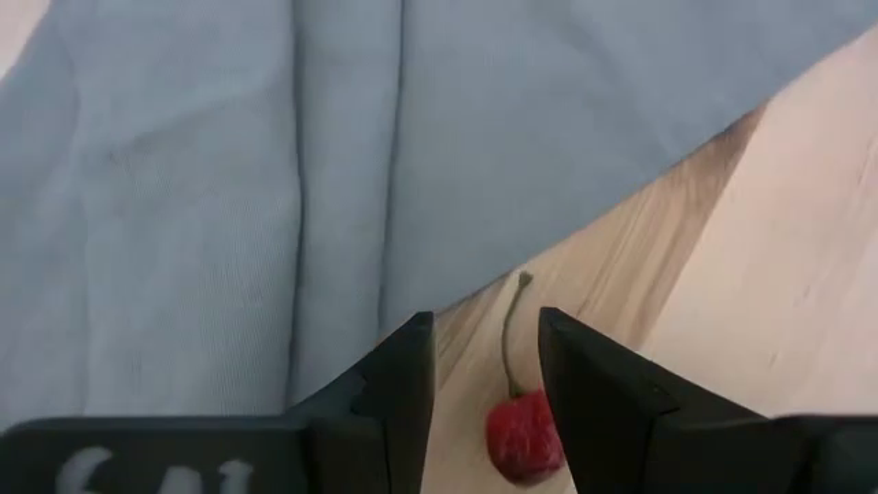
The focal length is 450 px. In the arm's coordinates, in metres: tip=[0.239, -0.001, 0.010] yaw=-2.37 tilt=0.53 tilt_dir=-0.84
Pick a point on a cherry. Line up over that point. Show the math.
Cherry: pixel (523, 438)
Where the gripper would land: (476, 329)
Offset right in the image: about 0.012 m
Offset up in the image: about -0.029 m
Image right, in the arm's axes = (cos(yaw), sin(yaw)) = (cos(-2.37), sin(-2.37)) = (-0.717, -0.697)
Image up, in the arm's axes = (-sin(yaw), cos(yaw)) = (0.697, -0.717)
Move = offset right * image right + offset up * image up = 0.012 * (-0.717, -0.697) + (-0.029) * (0.697, -0.717) = (-0.029, 0.012) m
Goal = tip + move = (0.239, -0.001) + (-0.029, 0.012) = (0.210, 0.011) m
Length of the move = sqrt((-0.029)^2 + 0.012^2) = 0.031 m
Already lined up (within 0.02 m)? 0.031 >= 0.02, so no
